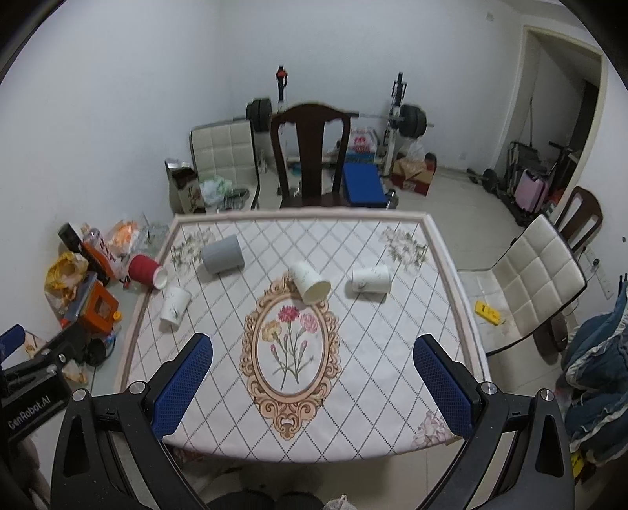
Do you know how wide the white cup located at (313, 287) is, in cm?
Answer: 5.8 cm
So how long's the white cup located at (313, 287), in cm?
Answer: 10.4 cm
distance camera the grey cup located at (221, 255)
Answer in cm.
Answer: 56.8 cm
